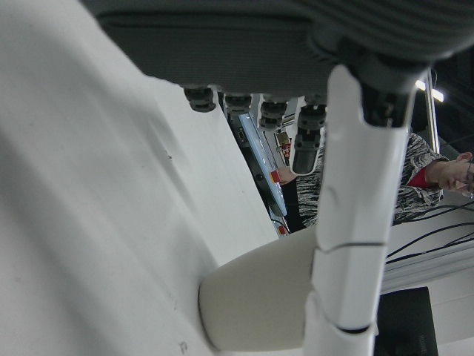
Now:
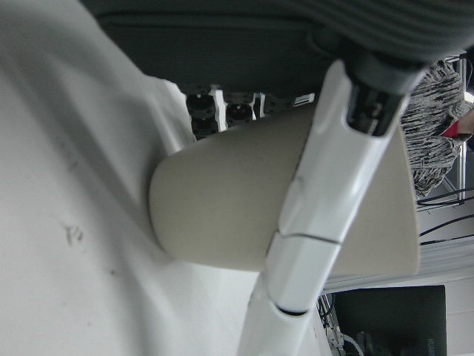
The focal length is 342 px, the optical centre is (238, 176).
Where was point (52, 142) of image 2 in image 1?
[166, 295]
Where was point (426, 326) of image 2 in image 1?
[416, 324]
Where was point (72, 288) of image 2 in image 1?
out of view
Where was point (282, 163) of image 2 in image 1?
[295, 293]
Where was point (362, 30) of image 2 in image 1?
on the gripper
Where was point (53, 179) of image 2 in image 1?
[170, 318]
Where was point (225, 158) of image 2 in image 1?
[260, 286]
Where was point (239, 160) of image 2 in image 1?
[269, 289]
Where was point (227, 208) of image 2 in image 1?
[264, 316]
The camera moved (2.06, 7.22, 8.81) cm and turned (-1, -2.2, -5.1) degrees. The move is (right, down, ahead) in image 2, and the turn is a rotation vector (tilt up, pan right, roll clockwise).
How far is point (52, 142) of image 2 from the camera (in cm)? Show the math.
Match in image 1: (166, 295)
Lens distortion: small
Without the rotation = (166, 295) rotated by (1, 2.2, 5.1) degrees = (170, 281)
Shift in y = 281 - 142 = 139 px
Pixels from centre = 281 - 176 = 105 px
Depth = (focal length * move down - pixels from centre * move ahead) / shift = (342 * 7.22 - 105 * 8.81) / 139 = (2469.24 - 925.05) / 139 = 1544.19 / 139 = 11.1 cm
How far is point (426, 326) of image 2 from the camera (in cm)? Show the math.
Match in image 1: (416, 324)
Lens distortion: small
Without the rotation = (416, 324) rotated by (1, 2.2, 5.1) degrees = (418, 336)
Shift in y = 336 - 326 = 10 px
Pixels from centre = 336 - 176 = 160 px
Depth = (focal length * move down - pixels from centre * move ahead) / shift = (342 * 7.22 - 160 * 8.81) / 10 = (2469.24 - 1409.6) / 10 = 1059.64 / 10 = 106.0 cm
